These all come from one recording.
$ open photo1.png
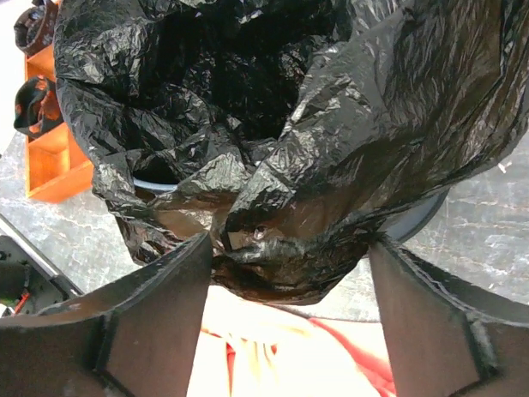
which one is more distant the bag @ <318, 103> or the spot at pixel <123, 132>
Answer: the spot at pixel <123, 132>
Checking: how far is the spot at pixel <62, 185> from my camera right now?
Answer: 56.4 centimeters
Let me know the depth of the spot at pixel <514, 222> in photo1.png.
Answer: 32.2 centimeters
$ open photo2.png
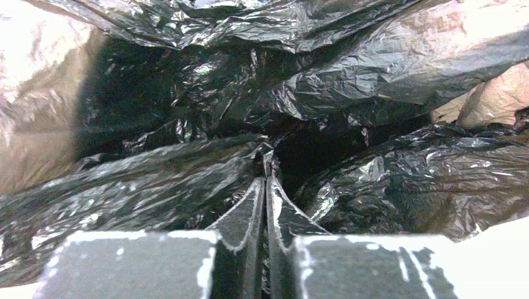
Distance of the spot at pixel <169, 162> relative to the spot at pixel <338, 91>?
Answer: 9.4 centimeters
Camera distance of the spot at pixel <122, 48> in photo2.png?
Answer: 14.6 centimeters
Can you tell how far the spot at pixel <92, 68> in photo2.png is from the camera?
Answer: 14.0 centimeters
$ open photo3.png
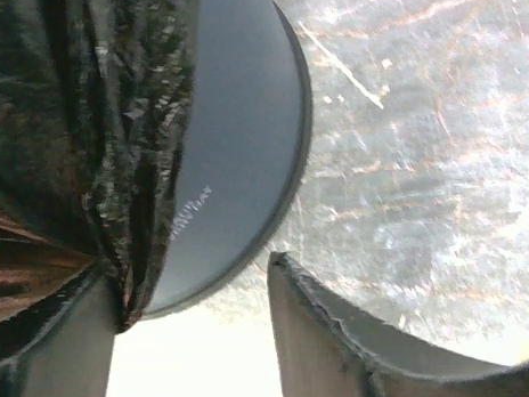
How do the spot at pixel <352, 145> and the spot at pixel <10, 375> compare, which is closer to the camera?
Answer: the spot at pixel <10, 375>
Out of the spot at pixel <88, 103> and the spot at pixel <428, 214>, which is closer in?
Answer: the spot at pixel <88, 103>
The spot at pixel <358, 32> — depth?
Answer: 27.5 centimeters
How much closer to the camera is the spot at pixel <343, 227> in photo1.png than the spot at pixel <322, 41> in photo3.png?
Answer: 15.5 centimeters
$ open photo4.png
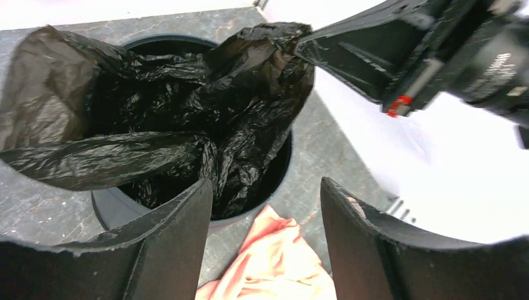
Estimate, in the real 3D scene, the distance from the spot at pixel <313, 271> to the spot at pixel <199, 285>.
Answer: 20.9 centimeters
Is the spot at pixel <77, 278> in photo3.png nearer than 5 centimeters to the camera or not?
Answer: no
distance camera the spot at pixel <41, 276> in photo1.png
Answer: 56.7 centimeters
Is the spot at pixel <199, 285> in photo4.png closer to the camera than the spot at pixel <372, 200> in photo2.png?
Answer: no
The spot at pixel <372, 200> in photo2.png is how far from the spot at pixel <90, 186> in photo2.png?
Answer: 14.2 centimeters
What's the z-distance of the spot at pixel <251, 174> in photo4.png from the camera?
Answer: 28.6 centimeters
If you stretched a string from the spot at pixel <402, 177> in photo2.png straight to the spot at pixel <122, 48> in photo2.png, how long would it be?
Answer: 16.7 centimeters
